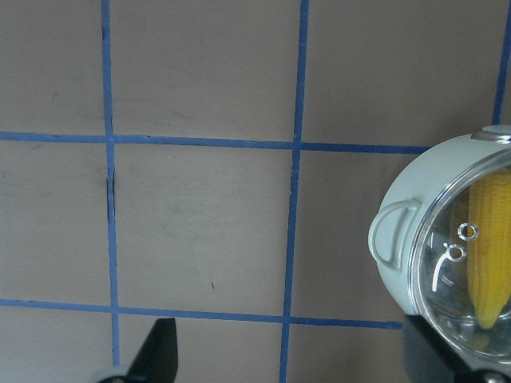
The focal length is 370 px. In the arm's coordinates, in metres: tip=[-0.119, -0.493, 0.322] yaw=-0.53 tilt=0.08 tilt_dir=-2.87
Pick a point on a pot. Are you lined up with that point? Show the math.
Pot: at (399, 207)
Spot straight below the gripper: (280, 197)
Error right in the picture ≈ 0.112 m
Error up in the picture ≈ 0.011 m (measured parallel to the ground, though from here the point appears below the landing spot)
Picture right, in the arm's axes = (cos(yaw), sin(yaw)) = (cos(-0.53), sin(-0.53)) = (0.863, -0.506)
Picture up, in the arm's axes = (-sin(yaw), cos(yaw)) = (0.506, 0.863)
Move = error right * picture right + error up * picture up = 0.112 * (0.863, -0.506) + 0.011 * (0.506, 0.863) = (0.102, -0.047) m
New position = tip + move = (-0.119, -0.493) + (0.102, -0.047) = (-0.017, -0.540) m
Distance to move = sqrt(0.102^2 + (-0.047)^2) = 0.112 m
Lined up (within 0.02 m)? 0.112 >= 0.02, so no
